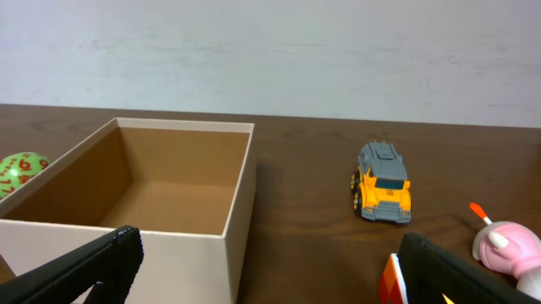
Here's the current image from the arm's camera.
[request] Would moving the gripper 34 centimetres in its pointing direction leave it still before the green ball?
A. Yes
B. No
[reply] B
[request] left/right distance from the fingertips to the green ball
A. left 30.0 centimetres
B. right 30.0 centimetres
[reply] A
